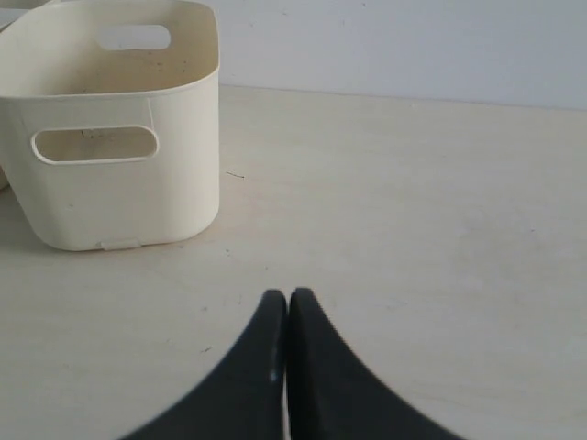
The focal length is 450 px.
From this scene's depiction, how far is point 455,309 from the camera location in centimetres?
33.4

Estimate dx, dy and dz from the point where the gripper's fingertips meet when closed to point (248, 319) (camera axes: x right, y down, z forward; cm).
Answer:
(-3.1, 5.3, 20.4)

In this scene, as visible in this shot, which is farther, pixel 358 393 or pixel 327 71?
pixel 327 71

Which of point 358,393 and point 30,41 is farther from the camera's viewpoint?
point 30,41

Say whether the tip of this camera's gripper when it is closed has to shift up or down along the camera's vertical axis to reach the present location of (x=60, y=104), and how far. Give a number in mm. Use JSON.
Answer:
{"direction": "up", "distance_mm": 92}

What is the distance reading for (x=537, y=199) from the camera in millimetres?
447

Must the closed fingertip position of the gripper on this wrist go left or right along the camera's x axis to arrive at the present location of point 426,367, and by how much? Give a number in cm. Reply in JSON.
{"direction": "right", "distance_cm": 8.8}

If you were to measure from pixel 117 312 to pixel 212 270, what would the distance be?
0.244 feet

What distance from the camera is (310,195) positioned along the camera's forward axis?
44.7cm

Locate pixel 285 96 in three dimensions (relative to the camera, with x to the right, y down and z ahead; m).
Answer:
(-0.009, -0.148, 0.641)

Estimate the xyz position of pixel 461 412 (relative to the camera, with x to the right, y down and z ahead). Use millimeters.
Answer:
(101, 126, 271)

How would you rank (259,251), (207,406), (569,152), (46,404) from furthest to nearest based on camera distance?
1. (569,152)
2. (259,251)
3. (46,404)
4. (207,406)

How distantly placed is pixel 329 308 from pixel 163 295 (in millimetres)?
125

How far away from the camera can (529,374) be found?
292 millimetres

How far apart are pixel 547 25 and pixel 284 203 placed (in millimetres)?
406

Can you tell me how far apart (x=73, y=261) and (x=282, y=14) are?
0.403 metres

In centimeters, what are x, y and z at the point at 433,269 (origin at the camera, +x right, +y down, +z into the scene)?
(11.4, 5.5, 36.7)

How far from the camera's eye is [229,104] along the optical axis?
619mm

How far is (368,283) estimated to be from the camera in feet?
1.158

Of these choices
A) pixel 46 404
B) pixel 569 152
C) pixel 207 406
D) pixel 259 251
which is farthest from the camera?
pixel 569 152

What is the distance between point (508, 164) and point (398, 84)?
199 mm

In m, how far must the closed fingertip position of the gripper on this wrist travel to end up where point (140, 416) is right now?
0.195

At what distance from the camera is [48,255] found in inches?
14.75

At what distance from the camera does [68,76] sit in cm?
48.6

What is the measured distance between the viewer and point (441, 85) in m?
0.621

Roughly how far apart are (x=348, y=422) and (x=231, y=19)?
614 mm

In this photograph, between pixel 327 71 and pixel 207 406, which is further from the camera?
pixel 327 71
